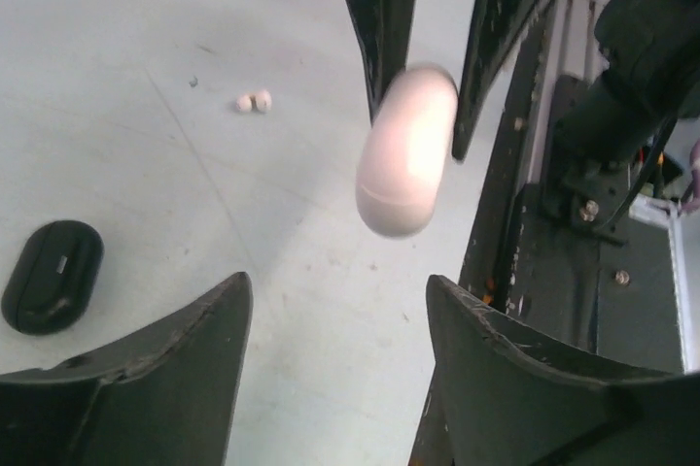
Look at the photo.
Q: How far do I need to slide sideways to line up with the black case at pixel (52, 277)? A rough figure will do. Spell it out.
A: Left: six inches
